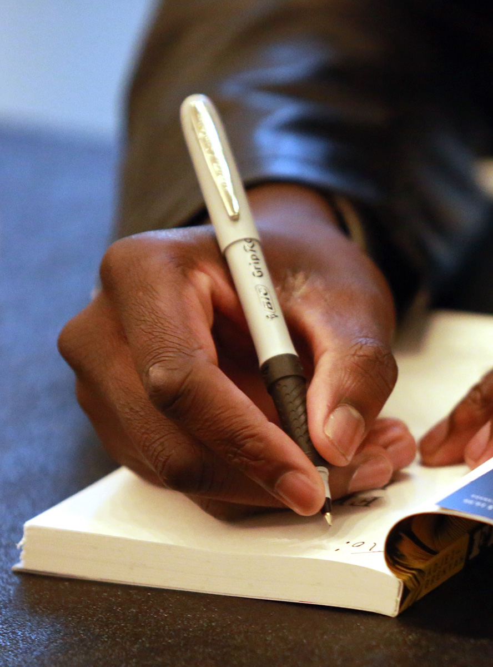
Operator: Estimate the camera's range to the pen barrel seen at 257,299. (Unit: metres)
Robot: 0.321 m
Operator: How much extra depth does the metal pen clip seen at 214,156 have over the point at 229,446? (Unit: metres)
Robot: 0.053 m
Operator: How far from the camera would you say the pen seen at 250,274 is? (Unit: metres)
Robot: 0.326 m
